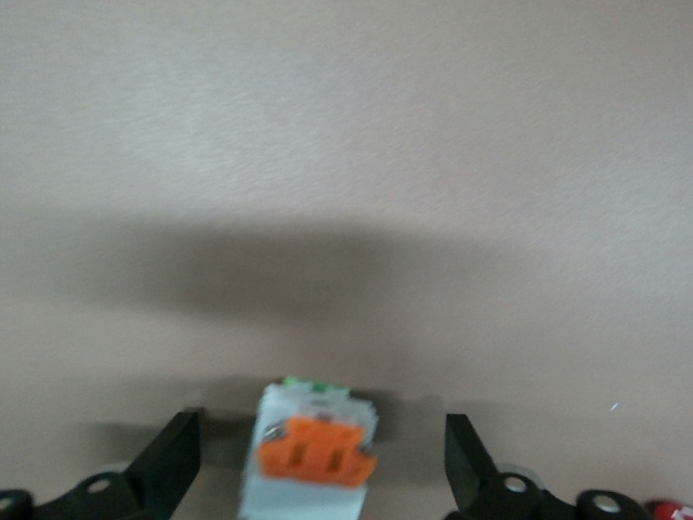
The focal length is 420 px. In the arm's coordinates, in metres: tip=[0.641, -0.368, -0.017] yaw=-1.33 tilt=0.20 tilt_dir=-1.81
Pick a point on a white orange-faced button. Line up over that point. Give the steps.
White orange-faced button: at (312, 462)
Spot straight below the gripper: (323, 423)
Error right in the picture ≈ -0.007 m
Error up in the picture ≈ 0.005 m, ignoring height (the point only appears below the landing spot because of the viewpoint)
Picture right, in the arm's axes = (cos(yaw), sin(yaw)) = (cos(-1.33), sin(-1.33)) = (0.238, -0.971)
Picture up, in the arm's axes = (-sin(yaw), cos(yaw)) = (0.971, 0.238)
Move = error right * picture right + error up * picture up = -0.007 * (0.238, -0.971) + 0.005 * (0.971, 0.238) = (0.003, 0.008) m
Goal = tip + move = (0.641, -0.368) + (0.003, 0.008) = (0.644, -0.360) m
Distance to move = sqrt(0.003^2 + 0.008^2) = 0.009 m
Lined up to begin with (within 0.02 m)? 0.009 < 0.02, so yes
